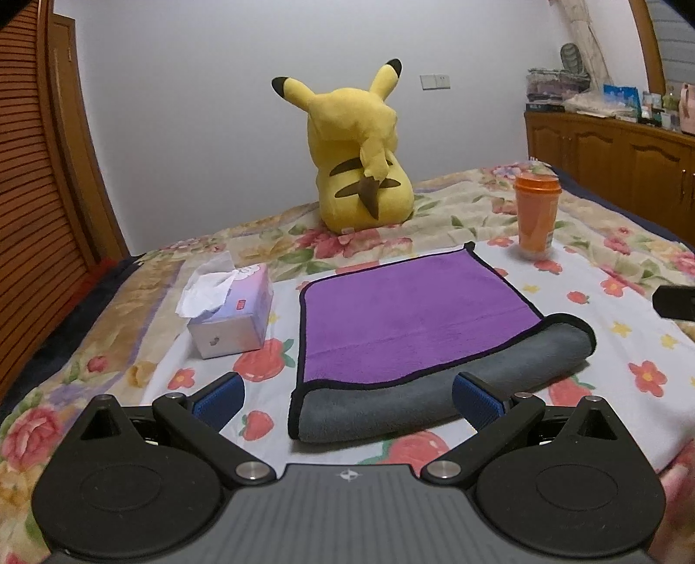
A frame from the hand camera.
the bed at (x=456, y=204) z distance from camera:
81.0 cm
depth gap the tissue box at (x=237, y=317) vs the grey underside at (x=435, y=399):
11.2 cm
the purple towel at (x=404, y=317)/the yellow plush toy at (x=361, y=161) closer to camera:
the purple towel
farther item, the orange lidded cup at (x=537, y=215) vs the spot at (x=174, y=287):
the spot at (x=174, y=287)
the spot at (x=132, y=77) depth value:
115.1 cm
